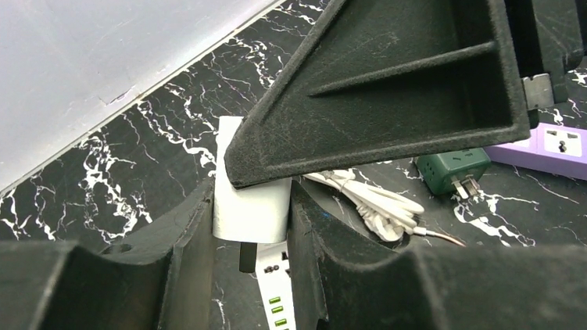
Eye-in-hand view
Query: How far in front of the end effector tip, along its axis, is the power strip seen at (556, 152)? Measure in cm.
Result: 15.6
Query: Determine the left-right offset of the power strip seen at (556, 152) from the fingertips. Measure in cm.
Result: 34.5 right
